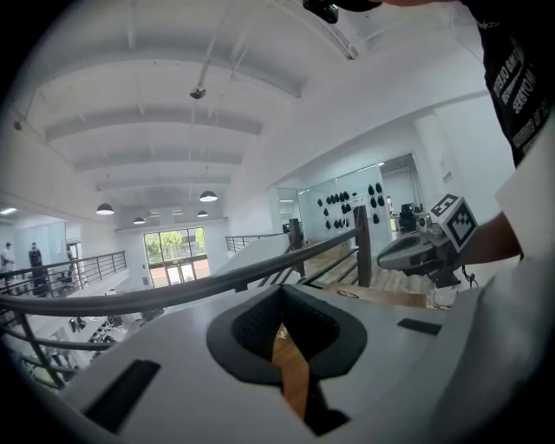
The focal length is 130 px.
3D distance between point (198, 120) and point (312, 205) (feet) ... 14
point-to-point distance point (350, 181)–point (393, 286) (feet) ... 9
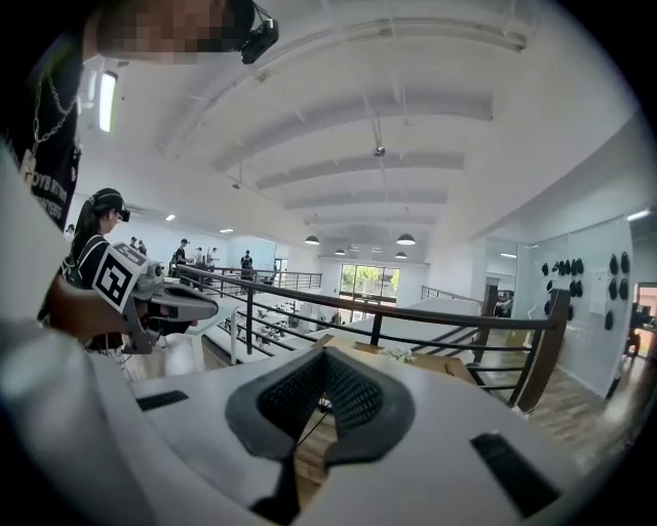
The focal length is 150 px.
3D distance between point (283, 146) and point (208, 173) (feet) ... 7
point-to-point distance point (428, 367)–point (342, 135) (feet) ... 12
